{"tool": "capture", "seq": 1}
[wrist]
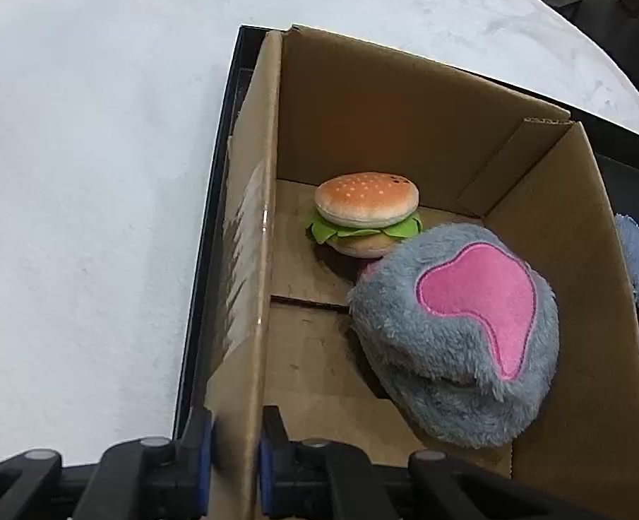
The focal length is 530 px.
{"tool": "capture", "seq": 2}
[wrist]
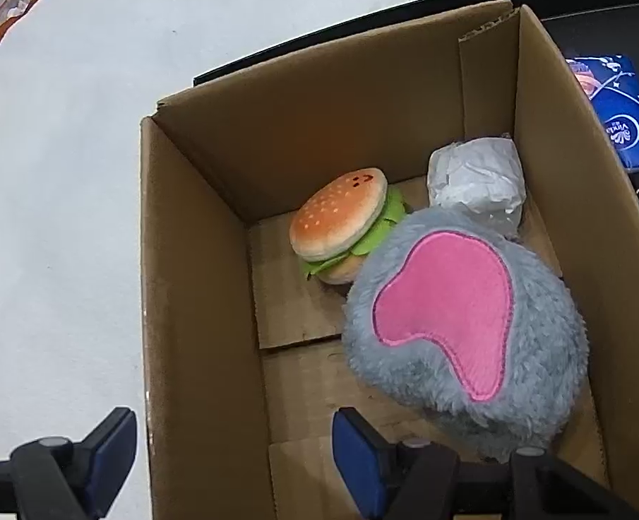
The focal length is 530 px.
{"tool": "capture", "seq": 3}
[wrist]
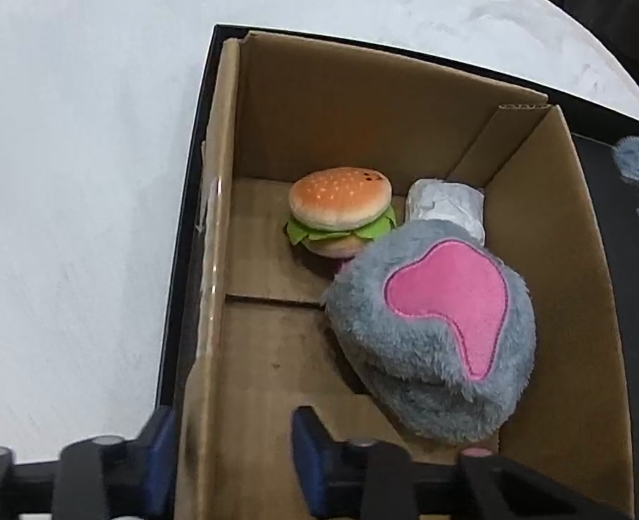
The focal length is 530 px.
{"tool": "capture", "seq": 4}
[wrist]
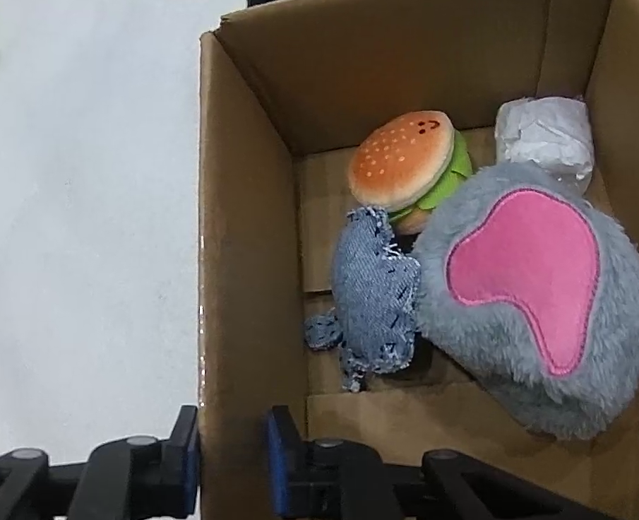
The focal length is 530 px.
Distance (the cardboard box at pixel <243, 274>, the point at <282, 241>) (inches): 2
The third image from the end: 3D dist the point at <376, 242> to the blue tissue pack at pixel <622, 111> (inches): 5
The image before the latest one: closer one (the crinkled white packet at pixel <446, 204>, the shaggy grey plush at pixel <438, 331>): shaggy grey plush
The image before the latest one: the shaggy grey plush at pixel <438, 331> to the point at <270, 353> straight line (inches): 3
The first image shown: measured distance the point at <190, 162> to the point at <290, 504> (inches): 8
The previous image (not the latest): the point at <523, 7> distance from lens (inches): 16
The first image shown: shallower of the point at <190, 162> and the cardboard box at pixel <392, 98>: cardboard box at pixel <392, 98>
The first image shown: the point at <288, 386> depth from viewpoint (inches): 8
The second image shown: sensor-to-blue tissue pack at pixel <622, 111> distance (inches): 8
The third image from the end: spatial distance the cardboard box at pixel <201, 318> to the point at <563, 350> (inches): 5
